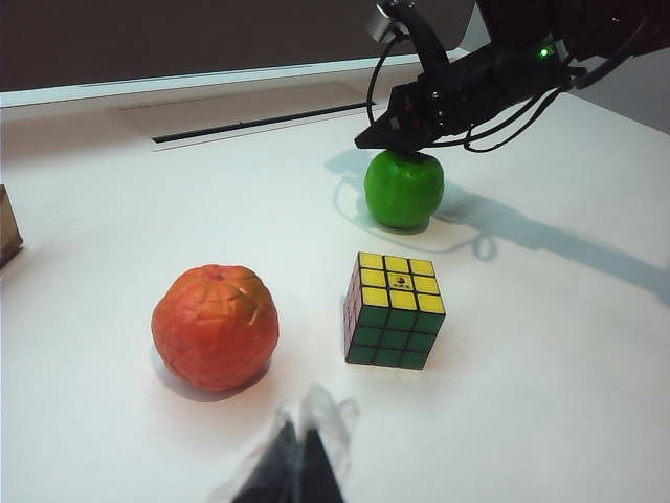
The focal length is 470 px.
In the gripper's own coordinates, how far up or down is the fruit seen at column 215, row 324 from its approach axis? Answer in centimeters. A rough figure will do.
The gripper should go 8 centimeters down.
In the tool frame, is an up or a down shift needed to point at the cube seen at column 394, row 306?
Move down.
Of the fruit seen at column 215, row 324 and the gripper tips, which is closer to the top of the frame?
The fruit seen at column 215, row 324 is closer to the top edge than the gripper tips.
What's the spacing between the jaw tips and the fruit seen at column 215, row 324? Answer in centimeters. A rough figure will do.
About 18 centimeters from the fruit seen at column 215, row 324.
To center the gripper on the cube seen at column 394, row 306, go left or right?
Right, as far as I can tell.
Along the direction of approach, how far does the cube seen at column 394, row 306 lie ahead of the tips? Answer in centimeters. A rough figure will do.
Around 19 centimeters forward.
